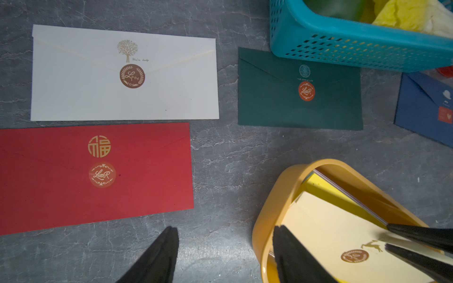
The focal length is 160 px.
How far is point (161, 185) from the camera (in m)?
0.208
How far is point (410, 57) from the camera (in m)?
0.220
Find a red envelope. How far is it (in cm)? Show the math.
Pixel: (97, 176)
Edge pixels: (93, 126), (96, 221)
Span in the image = √((96 − 93)² + (221 − 126)²) = 95 px
True span ≈ 10.9 cm
Depth = focal length × true span / span in the image = 160 × 10.9 / 95 = 18.4 cm
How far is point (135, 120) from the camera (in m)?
0.207
